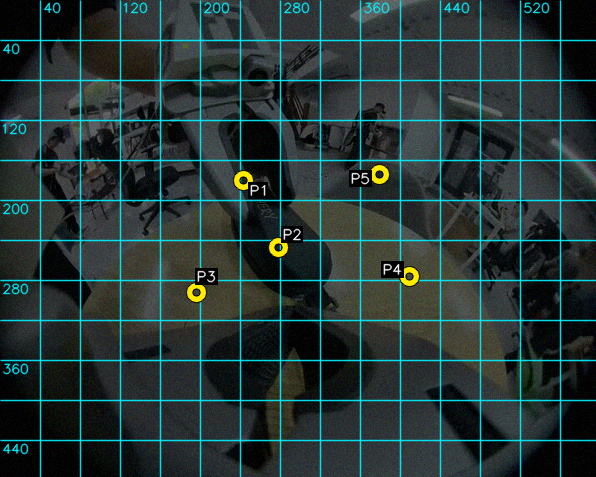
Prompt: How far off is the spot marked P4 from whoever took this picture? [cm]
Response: 15.5

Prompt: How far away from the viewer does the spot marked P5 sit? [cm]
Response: 44.4

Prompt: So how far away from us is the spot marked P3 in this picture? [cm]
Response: 11.8

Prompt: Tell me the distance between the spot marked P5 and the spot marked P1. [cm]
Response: 51.8

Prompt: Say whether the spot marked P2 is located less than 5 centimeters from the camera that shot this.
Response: No.

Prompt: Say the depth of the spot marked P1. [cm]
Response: 10.4

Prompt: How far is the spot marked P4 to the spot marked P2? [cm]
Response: 17.8

